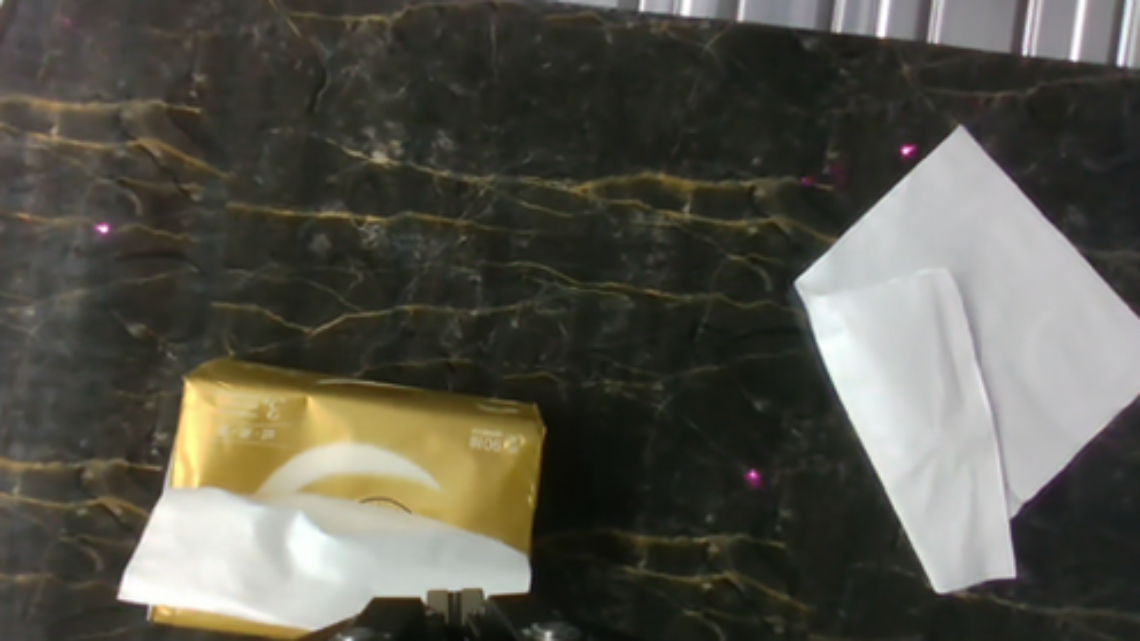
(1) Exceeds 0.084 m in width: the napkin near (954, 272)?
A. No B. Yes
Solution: B
